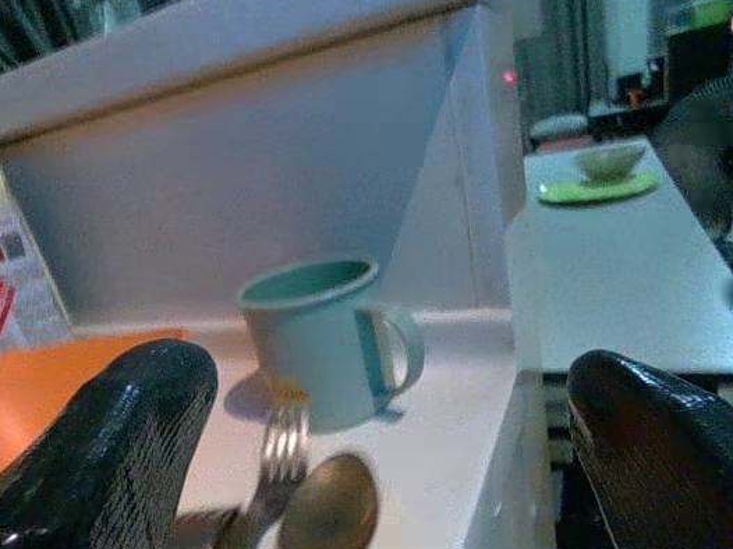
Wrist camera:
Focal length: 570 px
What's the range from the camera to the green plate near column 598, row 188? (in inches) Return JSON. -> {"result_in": 39.9}
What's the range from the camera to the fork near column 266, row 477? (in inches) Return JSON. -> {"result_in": 11.2}
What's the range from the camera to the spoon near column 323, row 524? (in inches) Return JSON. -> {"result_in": 9.5}
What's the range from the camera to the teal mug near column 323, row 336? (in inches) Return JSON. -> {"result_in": 11.5}
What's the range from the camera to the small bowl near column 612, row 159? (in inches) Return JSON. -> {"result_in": 42.5}
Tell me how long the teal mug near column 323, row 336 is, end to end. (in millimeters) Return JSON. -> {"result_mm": 106}
